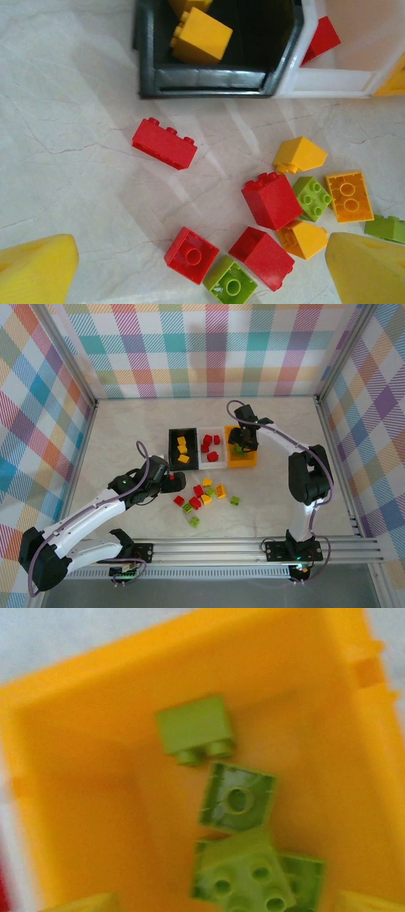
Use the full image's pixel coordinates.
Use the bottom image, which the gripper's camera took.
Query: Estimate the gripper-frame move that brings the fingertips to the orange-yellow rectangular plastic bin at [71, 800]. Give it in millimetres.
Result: Left: 59 mm, then up: 19 mm, then forward: 34 mm.
